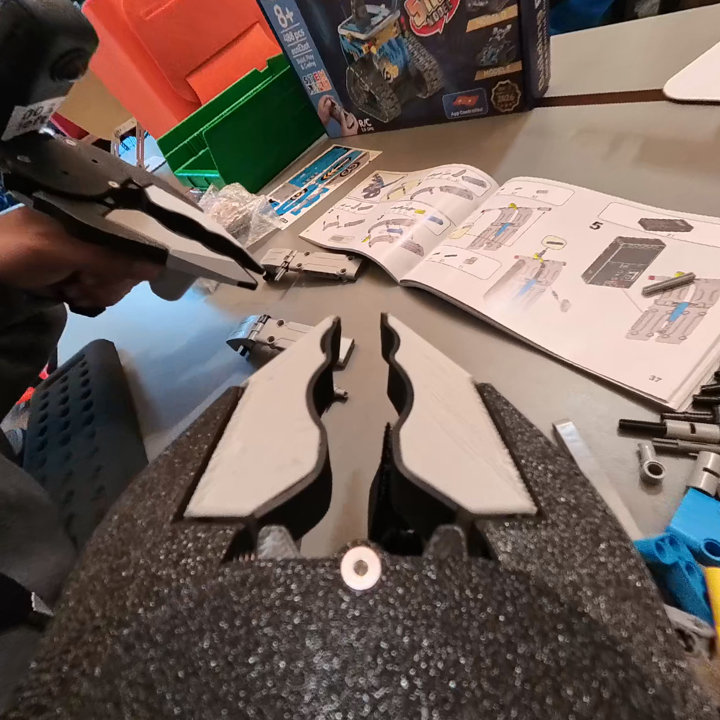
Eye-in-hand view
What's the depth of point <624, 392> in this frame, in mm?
Approx. 161mm
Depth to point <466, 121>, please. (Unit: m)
Approx. 0.39m
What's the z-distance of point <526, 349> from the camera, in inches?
Approx. 8in
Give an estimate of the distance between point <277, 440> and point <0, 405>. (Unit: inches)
Approx. 14in
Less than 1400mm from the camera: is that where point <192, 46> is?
Yes
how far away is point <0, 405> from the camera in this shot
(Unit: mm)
Approx. 292mm
